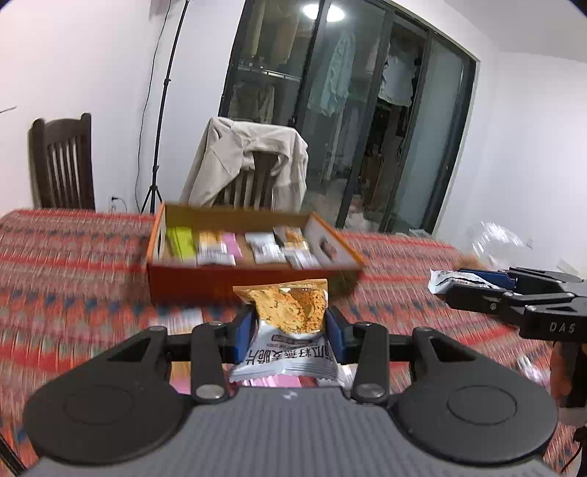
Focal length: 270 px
The z-distance from the camera to the point at (291, 352) is 13 cm.
The z-distance from the camera to the point at (252, 38) is 155 cm.
The z-distance from the camera to the point at (314, 195) is 230 cm.
The z-distance from the camera to the point at (330, 105) is 197 cm.
The z-distance from the camera to the point at (292, 92) is 185 cm.
The z-distance from the camera to the point at (489, 170) is 219 cm.
The photo places the point at (120, 106) at a depth of 106 cm.
The actual distance between the point at (292, 92) and the point at (489, 170) is close to 209 cm.
